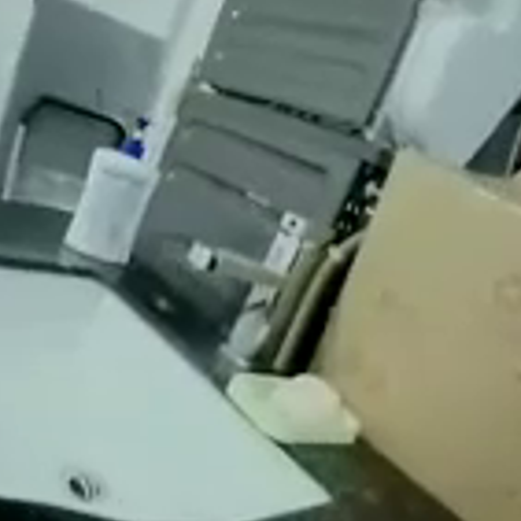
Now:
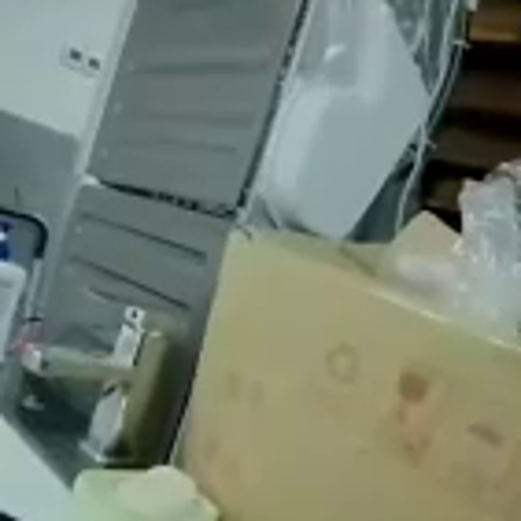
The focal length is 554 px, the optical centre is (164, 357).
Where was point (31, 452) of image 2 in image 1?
[172, 351]
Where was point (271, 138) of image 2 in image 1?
[405, 59]
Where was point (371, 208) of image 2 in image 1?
[488, 141]
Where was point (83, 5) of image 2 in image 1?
out of view
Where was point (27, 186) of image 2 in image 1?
[111, 87]
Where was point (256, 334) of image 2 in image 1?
[419, 254]
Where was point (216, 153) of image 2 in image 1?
[341, 68]
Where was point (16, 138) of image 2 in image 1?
[102, 37]
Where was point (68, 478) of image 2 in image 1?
[217, 379]
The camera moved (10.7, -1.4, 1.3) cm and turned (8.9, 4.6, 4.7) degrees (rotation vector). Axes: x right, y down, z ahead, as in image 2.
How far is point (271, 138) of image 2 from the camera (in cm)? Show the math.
Match in image 1: (405, 59)
Lens distortion: too large to triangulate
Depth ≈ 87.2 cm
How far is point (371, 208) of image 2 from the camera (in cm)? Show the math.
Match in image 1: (488, 141)
Lens distortion: too large to triangulate
Depth ≈ 102.4 cm
